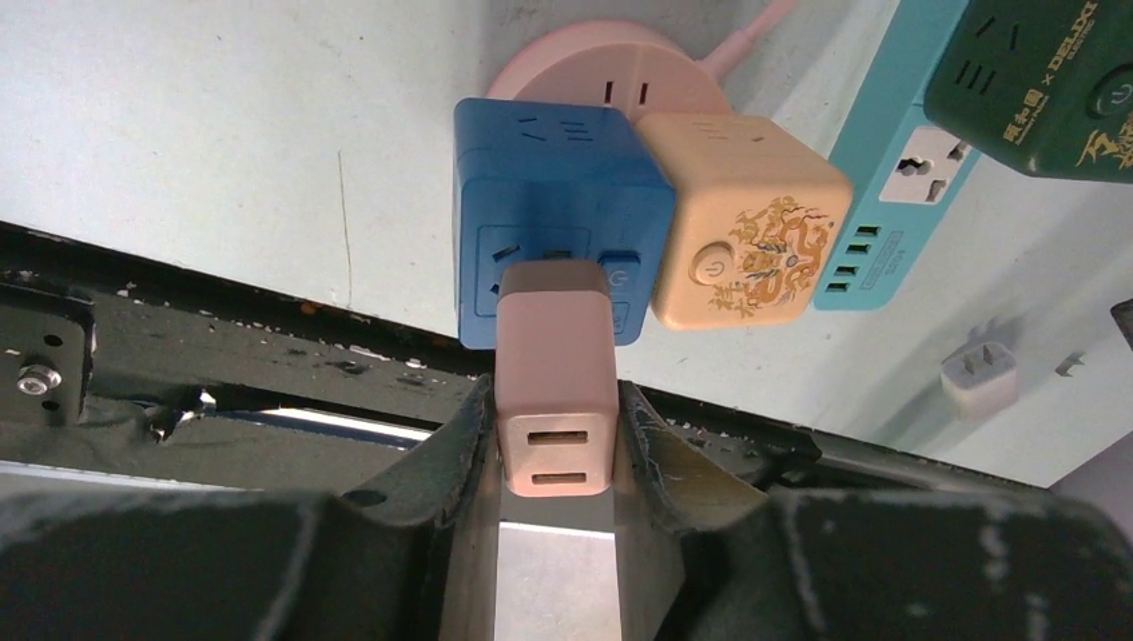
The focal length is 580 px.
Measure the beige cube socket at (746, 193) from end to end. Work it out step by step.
True size ≈ 6.9 cm
Edge pixels: (741, 116), (756, 323)
Size in the image = √((756 − 741)² + (323 − 116)²) = 208 px
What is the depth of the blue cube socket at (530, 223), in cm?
16.1
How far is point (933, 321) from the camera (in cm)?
35.8
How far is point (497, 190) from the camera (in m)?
0.147
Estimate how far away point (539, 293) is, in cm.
13.1
